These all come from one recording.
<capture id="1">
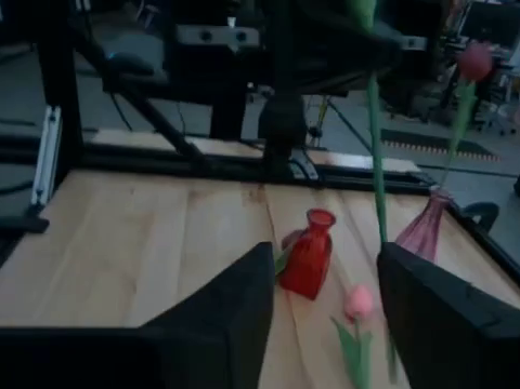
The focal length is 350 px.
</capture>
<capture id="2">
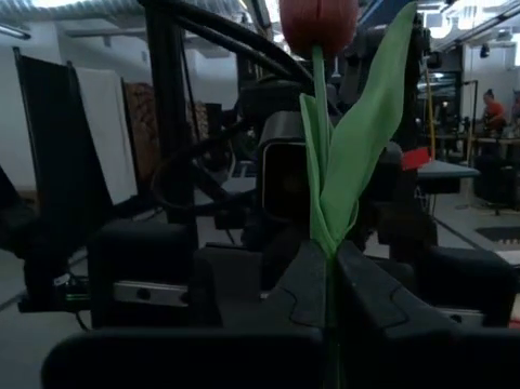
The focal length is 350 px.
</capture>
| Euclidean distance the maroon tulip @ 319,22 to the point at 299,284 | 10.4 cm |
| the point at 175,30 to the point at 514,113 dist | 519.5 cm |
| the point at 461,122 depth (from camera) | 448.4 cm |
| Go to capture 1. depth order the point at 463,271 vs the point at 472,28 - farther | the point at 472,28 |
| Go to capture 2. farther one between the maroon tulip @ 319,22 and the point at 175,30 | the point at 175,30 |
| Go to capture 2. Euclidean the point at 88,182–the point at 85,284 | 281.9 cm |
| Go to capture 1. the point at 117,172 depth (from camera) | 63.9 cm |
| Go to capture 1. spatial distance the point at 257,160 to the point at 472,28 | 458.4 cm |
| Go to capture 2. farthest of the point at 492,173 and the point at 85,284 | the point at 492,173 |
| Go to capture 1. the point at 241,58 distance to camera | 20.5 cm |
